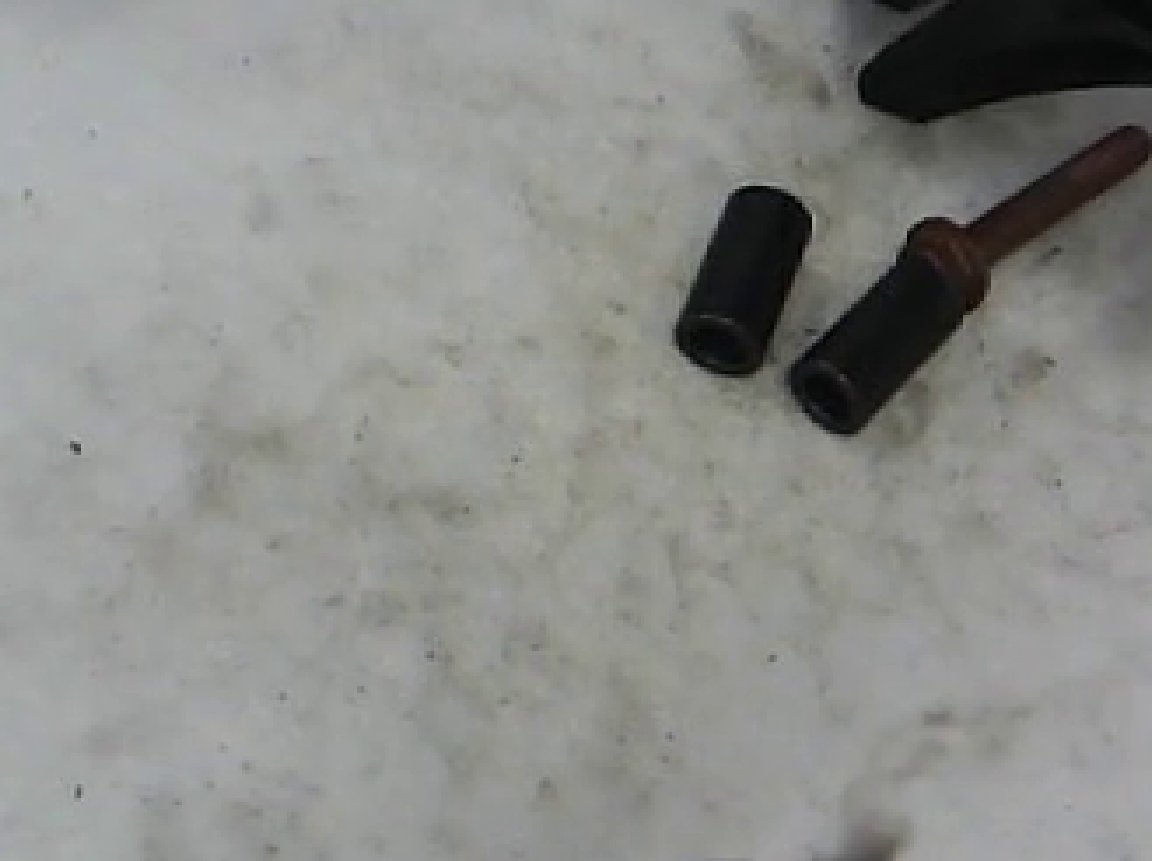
Give your best guess for how wide the loose black sleeve at (733, 285) is. (Unit: inches)
0.7 inches
dist the brown bolt at (1059, 187) to the loose black sleeve at (733, 285) in inches?
3.3 inches
How big is the loose black sleeve at (733, 285) along its longest side in inches?
1.5 inches
